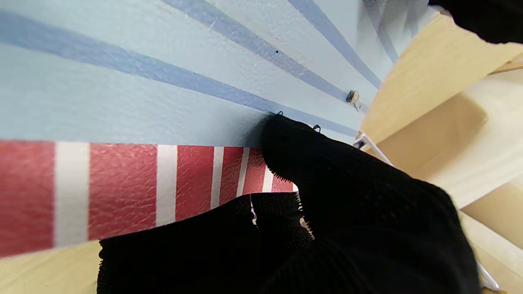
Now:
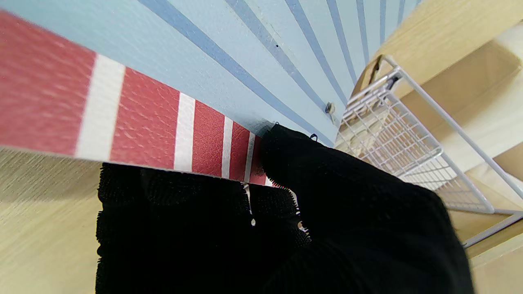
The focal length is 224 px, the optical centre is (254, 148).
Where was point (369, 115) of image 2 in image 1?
hidden
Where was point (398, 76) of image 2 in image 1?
[363, 142]
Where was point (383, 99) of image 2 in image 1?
hidden
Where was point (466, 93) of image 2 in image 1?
[438, 141]
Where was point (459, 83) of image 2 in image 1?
[431, 132]
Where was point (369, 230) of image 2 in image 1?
on the gripper
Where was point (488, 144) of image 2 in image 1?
[460, 192]
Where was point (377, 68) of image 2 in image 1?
hidden
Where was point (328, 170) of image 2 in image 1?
on the gripper
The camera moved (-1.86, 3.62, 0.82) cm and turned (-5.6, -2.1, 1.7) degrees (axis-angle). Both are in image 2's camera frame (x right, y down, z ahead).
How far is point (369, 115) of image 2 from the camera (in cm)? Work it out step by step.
Same point in image 1: hidden, so can't triangulate
Depth by eye ≈ 23.1 cm
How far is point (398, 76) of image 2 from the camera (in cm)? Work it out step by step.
Same point in image 1: (363, 142)
Lens distortion: small
With the camera's turn undone = (363, 142) rotated by (5.6, 2.1, -1.7) degrees = (374, 116)
Shift in y = 116 - 76 = 40 px
Pixels from centre = 116 - 148 = -32 px
Depth = (focal length · move down - pixels from centre · move ahead) / shift = (224 · 3.62 - (-32) · 0.82) / 40 = (810.88 - (-26.24)) / 40 = 837.12 / 40 = 20.9 cm
